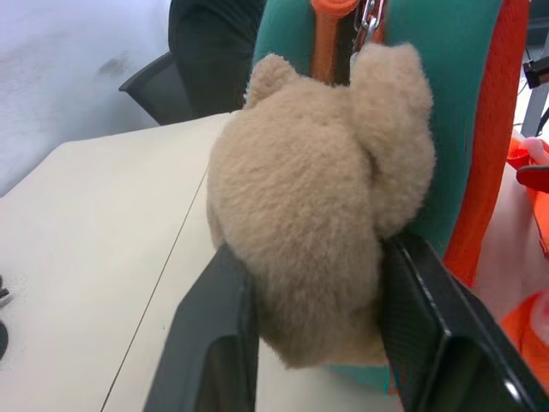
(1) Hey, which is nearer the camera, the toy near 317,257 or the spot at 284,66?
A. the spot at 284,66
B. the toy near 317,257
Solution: B. the toy near 317,257
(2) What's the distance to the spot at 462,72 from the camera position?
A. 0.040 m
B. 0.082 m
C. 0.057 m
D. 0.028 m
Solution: B. 0.082 m
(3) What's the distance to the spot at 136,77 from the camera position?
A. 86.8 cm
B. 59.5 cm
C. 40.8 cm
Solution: A. 86.8 cm
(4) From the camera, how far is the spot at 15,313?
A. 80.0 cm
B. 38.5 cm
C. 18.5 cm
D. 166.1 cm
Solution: B. 38.5 cm
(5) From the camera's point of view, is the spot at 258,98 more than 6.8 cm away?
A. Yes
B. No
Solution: A. Yes
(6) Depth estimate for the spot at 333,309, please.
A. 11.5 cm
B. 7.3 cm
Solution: B. 7.3 cm
